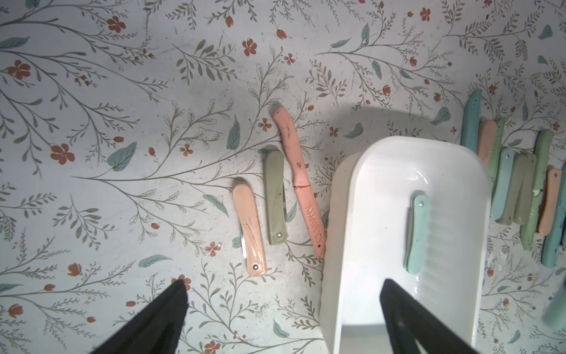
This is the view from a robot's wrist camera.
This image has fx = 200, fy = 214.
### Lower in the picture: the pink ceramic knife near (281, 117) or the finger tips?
In the picture, the finger tips appear lower than the pink ceramic knife near (281, 117).

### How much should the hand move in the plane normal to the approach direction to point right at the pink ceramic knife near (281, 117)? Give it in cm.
Move the gripper 0.1 centimeters left and 4.4 centimeters up.

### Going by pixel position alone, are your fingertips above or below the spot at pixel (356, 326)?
In the photo, the fingertips are above the spot at pixel (356, 326).

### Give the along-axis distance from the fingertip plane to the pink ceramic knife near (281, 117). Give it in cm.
Estimated 15.9 centimeters.

